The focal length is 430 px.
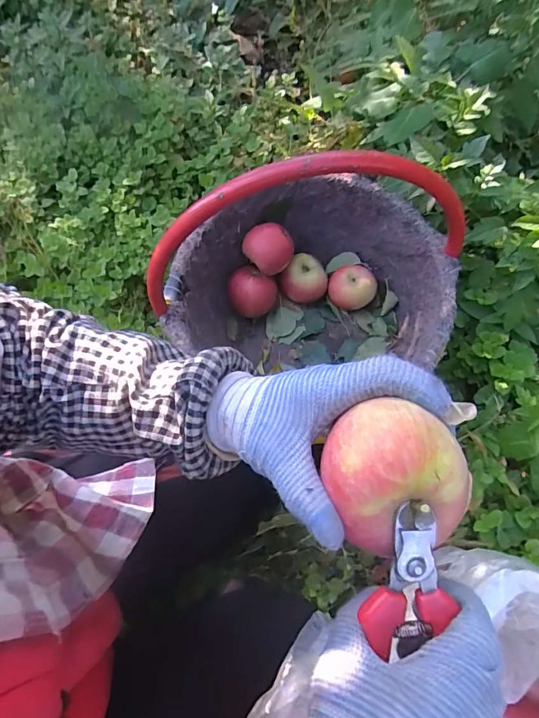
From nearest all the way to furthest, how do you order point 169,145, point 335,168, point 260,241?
point 335,168 → point 260,241 → point 169,145

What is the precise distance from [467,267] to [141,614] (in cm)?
64.1

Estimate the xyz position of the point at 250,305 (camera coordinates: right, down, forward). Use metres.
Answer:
(-0.031, -0.087, 0.707)

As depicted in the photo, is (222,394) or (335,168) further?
(335,168)

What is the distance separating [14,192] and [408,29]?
0.684m

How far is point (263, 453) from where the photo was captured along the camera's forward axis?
25.0cm

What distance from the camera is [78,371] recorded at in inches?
12.06

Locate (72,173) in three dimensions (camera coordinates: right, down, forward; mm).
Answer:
(-331, -311, 721)

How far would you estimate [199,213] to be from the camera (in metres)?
0.417

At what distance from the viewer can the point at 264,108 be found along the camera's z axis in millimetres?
853

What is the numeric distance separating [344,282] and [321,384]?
474 millimetres

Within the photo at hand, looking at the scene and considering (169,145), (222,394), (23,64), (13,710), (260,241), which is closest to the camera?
(13,710)

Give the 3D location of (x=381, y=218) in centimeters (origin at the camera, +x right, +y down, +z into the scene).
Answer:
(16.5, -20.6, 63.1)

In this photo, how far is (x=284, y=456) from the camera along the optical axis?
24.3 cm

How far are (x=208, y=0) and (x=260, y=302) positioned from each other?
0.756 metres

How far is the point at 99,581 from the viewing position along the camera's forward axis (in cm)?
36.2

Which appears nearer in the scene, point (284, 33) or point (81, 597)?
point (81, 597)

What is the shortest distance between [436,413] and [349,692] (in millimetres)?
143

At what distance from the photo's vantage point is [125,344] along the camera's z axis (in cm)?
31.6

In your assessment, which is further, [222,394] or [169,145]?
[169,145]

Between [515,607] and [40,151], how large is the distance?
0.936 metres

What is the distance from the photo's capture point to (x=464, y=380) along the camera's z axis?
613 millimetres

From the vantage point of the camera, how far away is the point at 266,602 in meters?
0.531
